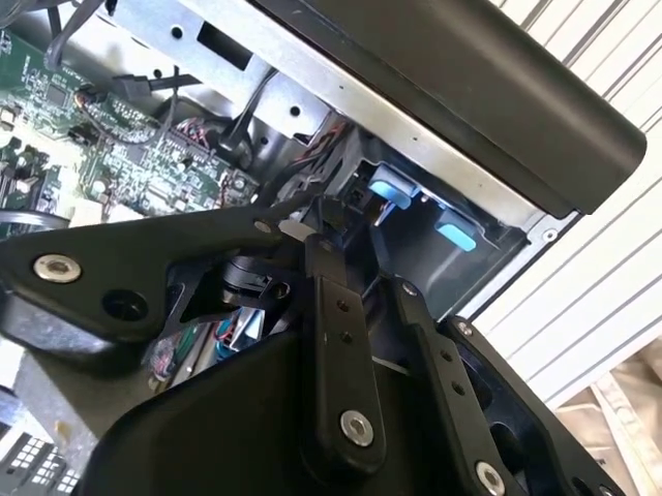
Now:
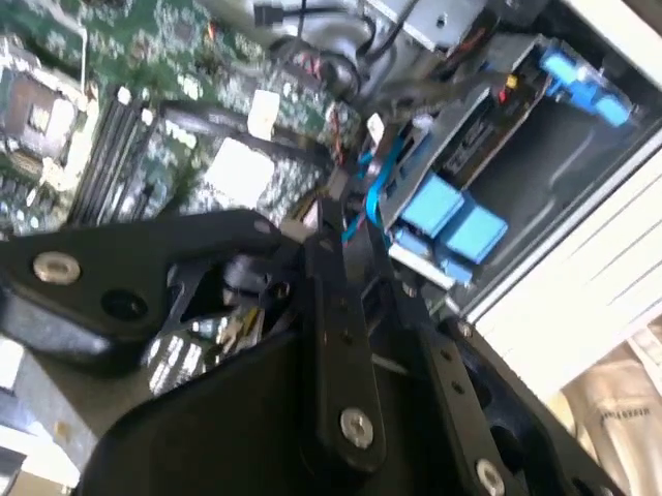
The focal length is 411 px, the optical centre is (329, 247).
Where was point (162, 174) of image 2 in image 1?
hidden
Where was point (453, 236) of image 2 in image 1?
hidden
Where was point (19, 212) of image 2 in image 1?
out of view
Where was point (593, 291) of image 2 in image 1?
[533, 351]
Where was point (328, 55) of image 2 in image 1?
[213, 122]
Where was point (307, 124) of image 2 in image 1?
[203, 189]
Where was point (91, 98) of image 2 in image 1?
out of view
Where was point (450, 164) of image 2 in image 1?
hidden
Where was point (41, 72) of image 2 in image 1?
out of view
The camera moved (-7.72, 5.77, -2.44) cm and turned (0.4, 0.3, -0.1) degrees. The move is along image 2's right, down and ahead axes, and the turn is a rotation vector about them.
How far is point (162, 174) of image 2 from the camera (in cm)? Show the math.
Same point in image 1: hidden, so can't triangulate
Depth ≈ 34.3 cm
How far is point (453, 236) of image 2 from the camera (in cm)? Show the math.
Same point in image 1: hidden, so can't triangulate
Depth ≈ 21.8 cm
